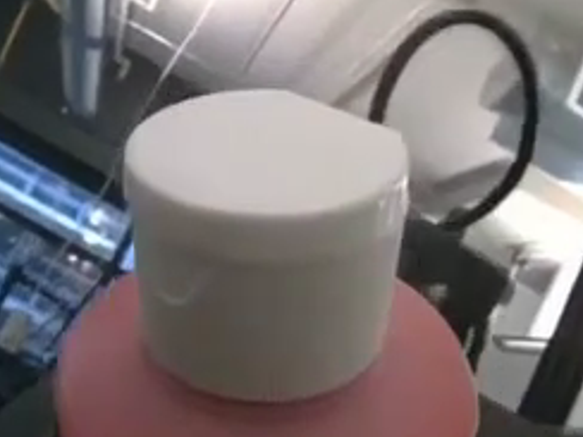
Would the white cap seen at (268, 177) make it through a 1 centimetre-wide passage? nope
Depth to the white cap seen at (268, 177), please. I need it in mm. The white cap seen at (268, 177) sits about 69 millimetres away.
